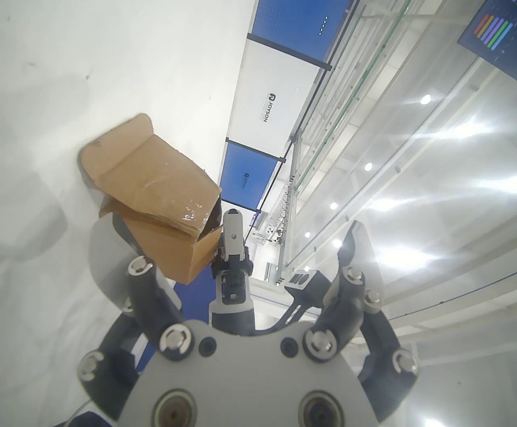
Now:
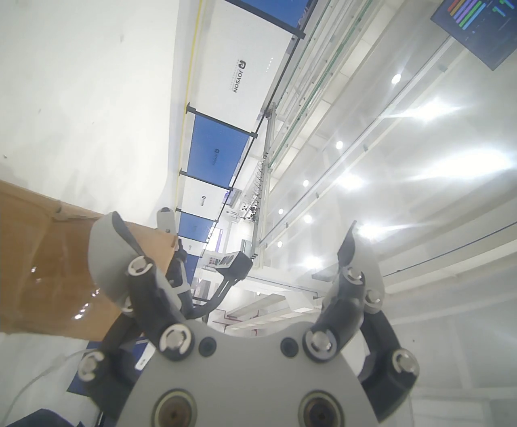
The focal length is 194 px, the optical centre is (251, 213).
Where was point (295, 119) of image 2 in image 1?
[322, 143]
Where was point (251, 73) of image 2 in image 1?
[280, 104]
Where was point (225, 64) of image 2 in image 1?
[256, 98]
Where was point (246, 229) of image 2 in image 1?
[271, 252]
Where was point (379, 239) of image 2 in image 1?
[418, 266]
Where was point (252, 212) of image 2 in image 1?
[278, 235]
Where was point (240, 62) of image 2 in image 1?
[271, 95]
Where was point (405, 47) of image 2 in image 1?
[433, 69]
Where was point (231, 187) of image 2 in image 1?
[259, 210]
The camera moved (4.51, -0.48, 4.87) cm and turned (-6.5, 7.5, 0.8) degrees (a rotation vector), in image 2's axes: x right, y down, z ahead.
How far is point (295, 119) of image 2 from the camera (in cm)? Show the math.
Same point in image 1: (322, 143)
Lens distortion: small
With the camera's turn undone = (322, 143) rotated by (6.5, -7.5, -0.8) degrees = (296, 119)
Disparity in x = 296 - 295 = 1 px, too small to triangulate
Depth ≈ 558.4 cm
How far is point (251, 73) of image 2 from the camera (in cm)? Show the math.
Same point in image 1: (280, 104)
Lens distortion: small
With the camera's turn undone = (280, 104) rotated by (6.5, -7.5, -0.8) degrees = (254, 74)
Disparity in x = 254 - 251 = 3 px, too small to triangulate
Depth ≈ 242.2 cm
